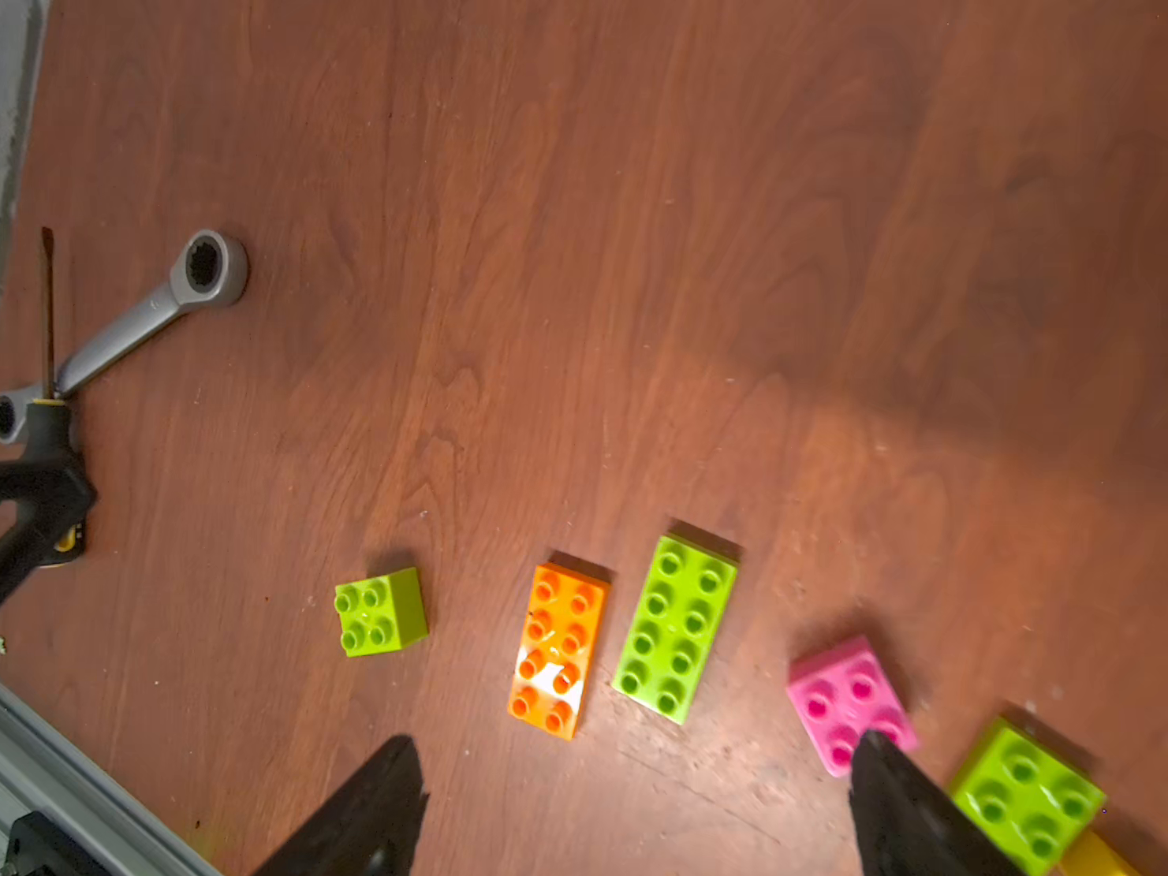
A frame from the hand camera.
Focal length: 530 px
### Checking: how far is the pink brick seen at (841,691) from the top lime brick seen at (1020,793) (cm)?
6.3 cm

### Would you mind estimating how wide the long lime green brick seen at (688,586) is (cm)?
3.2 cm

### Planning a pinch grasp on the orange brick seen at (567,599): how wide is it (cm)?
3.2 cm

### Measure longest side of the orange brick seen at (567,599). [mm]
66 mm

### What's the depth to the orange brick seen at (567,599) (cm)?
22.4 cm

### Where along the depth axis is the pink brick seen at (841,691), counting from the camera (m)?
0.183 m

